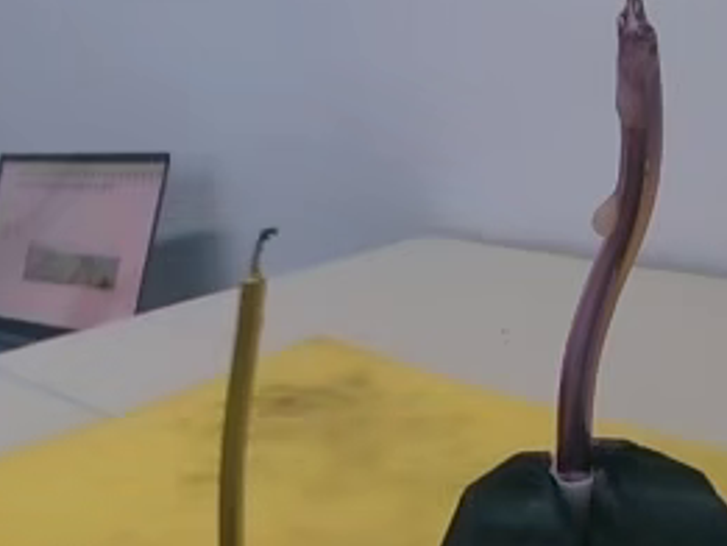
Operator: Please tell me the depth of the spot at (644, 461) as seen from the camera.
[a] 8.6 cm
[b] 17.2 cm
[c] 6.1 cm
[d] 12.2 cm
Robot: [a] 8.6 cm
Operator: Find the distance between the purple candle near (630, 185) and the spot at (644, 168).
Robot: 0.2 cm
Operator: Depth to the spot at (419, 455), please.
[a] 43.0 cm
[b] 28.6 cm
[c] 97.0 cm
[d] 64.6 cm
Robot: [a] 43.0 cm
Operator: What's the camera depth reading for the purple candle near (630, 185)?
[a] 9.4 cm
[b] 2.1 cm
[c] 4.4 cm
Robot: [a] 9.4 cm
